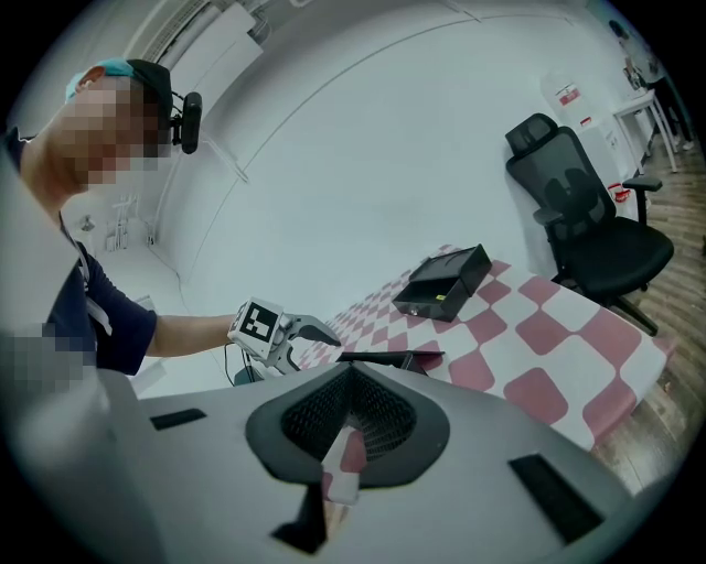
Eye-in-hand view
distance from camera to the container near <392, 358>: 26.4cm
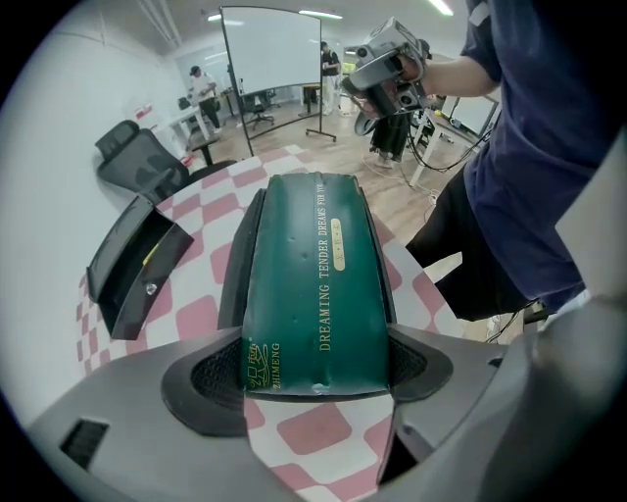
distance from camera to the green packet near <314, 284>: 8.1cm
